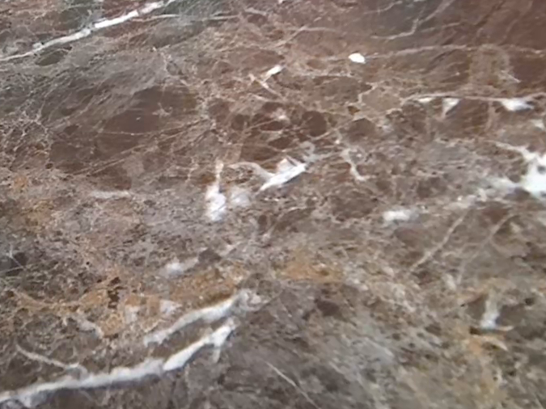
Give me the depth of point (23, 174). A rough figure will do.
0.21m.
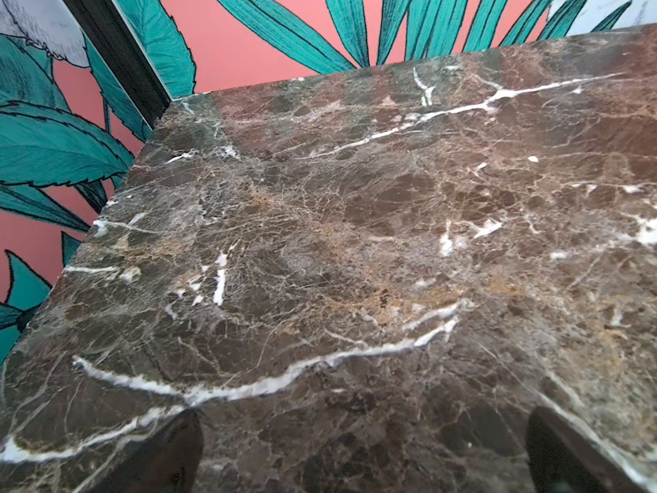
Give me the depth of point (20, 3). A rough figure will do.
0.31m.
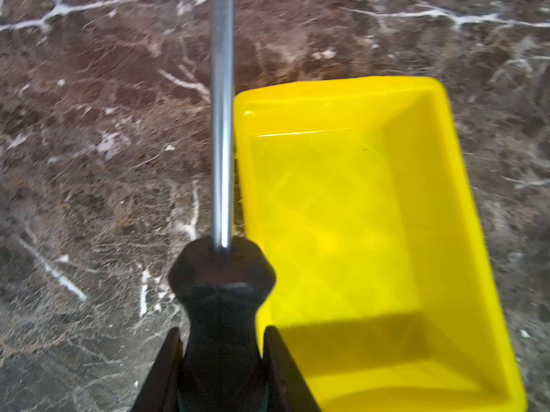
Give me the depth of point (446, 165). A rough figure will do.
0.25m.
